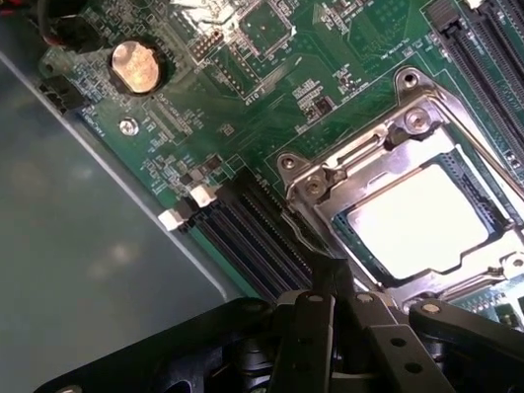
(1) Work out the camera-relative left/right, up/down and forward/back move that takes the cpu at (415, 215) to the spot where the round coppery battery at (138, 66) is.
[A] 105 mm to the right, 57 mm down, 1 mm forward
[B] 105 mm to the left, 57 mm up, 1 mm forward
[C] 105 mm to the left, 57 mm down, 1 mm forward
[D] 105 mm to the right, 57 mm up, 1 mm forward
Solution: B
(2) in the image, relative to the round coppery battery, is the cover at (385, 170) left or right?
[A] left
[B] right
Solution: B
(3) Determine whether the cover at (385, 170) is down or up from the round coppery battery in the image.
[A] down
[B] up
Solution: A
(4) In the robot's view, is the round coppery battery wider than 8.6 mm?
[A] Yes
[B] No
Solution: A
